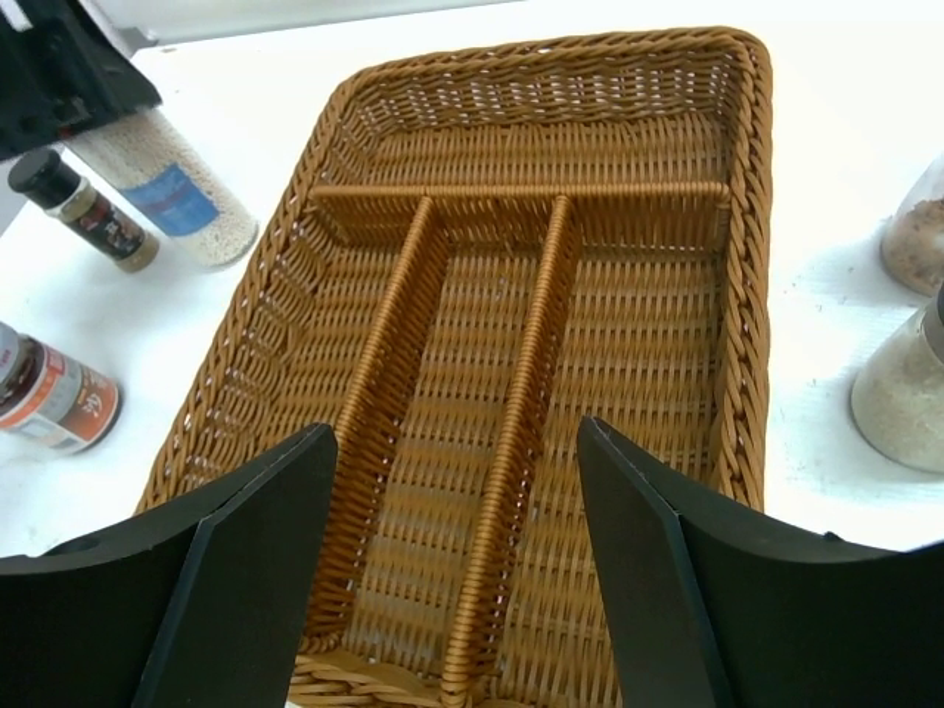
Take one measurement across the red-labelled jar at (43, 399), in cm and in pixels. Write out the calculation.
True size ≈ 5.6 cm
Opposite edges: (25, 435), (65, 356)
Size in the image = √((65 - 25)² + (435 - 356)²) = 89 px
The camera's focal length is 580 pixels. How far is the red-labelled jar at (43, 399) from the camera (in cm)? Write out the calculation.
Depth = focal length · true size / size in the image = 580 · 5.6 / 89 = 36.5 cm
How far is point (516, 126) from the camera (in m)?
0.426
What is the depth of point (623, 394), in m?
0.312
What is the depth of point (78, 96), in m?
0.297
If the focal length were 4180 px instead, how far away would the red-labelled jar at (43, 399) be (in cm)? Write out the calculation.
Depth = focal length · true size / size in the image = 4180 · 5.6 / 89 = 263.0 cm
